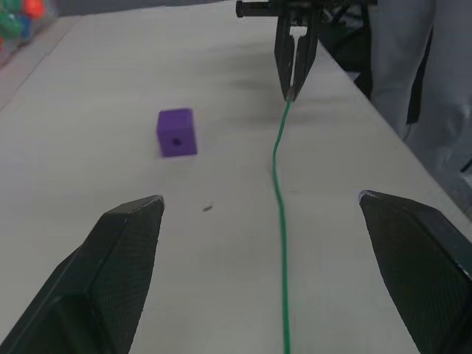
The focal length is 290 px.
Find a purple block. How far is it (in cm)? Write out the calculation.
Pixel: (175, 132)
Edges: (173, 110), (178, 155)
Size in the image = √((178 - 173)² + (155 - 110)²) = 45 px
Real size ≈ 4.1 cm
Depth = focal length · real size / size in the image = 290 · 4.1 / 45 = 26.4 cm
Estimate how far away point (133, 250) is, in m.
0.074
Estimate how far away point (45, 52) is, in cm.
48.3
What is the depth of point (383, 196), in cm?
9.0
